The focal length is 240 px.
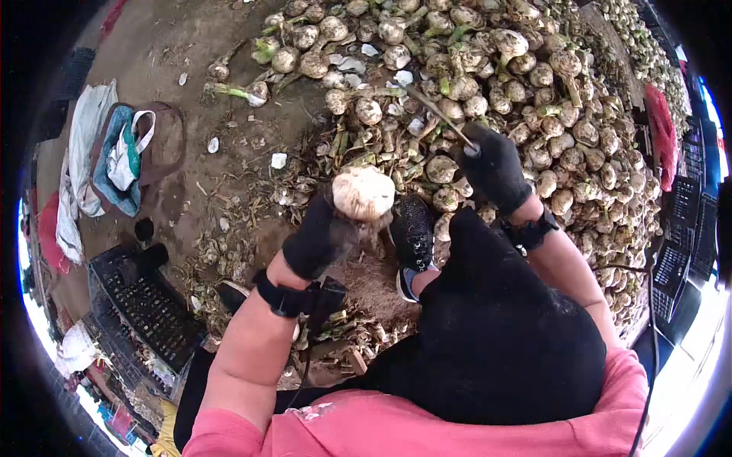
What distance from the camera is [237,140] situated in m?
0.422

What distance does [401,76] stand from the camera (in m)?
0.389

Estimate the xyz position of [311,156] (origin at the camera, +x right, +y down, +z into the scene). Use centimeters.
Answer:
(-13.1, -15.8, 43.6)

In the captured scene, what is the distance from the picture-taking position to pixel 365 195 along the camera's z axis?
199 mm

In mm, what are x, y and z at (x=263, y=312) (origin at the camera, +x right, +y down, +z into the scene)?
(-126, 85, 230)

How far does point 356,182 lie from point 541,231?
0.227 m

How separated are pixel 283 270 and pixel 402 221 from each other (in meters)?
0.257

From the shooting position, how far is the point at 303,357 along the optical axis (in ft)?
1.814

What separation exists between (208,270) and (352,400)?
50.2 centimetres

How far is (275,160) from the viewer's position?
1.441ft

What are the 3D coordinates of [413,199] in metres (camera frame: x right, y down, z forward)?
(0.071, -0.071, 0.447)

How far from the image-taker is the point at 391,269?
519mm

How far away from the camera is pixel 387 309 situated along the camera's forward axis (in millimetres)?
550

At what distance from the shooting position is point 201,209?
1.505 ft

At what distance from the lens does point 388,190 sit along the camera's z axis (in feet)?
0.689
